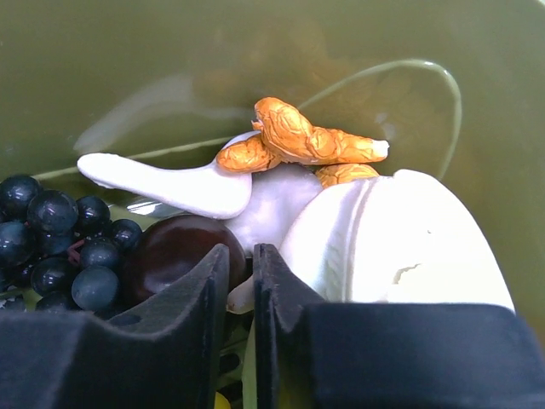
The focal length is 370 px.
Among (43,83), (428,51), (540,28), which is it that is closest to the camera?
(43,83)

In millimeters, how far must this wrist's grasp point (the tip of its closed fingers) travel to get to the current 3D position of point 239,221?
35

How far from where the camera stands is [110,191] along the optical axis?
17.9cm

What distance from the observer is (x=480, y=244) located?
13.3cm

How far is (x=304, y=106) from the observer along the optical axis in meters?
0.189

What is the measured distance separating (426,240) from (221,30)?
0.098 metres

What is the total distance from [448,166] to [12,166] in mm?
201

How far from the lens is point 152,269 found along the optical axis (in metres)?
0.152

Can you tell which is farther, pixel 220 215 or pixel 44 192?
pixel 220 215

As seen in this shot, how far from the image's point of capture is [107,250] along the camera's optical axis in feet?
0.514

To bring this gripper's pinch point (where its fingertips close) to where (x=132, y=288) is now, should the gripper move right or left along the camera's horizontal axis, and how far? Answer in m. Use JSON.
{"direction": "left", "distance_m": 0.045}

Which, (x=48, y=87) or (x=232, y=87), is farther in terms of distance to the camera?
(x=232, y=87)

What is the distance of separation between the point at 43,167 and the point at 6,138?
0.026 meters

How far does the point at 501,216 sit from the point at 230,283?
13.1cm

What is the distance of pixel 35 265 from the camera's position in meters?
0.154

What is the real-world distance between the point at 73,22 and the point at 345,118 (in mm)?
134

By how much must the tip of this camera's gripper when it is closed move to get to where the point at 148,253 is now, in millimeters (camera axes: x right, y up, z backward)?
(-40, -2, -8)

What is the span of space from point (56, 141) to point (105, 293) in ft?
0.208

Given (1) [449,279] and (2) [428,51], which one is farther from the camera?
(2) [428,51]

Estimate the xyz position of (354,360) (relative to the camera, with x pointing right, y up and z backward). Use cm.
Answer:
(0.7, -1.3, -3.1)

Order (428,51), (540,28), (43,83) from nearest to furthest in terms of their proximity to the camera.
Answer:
(43,83) < (540,28) < (428,51)

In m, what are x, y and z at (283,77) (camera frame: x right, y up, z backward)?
(0.004, 0.054, -0.158)

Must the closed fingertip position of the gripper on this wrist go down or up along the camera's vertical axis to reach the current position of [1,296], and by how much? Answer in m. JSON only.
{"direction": "down", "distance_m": 0.019}

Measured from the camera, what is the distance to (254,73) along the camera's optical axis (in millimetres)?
148

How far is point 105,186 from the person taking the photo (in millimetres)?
164

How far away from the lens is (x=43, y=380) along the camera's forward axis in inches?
1.14

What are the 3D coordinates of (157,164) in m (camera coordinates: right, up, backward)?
(-0.057, 0.020, -0.183)
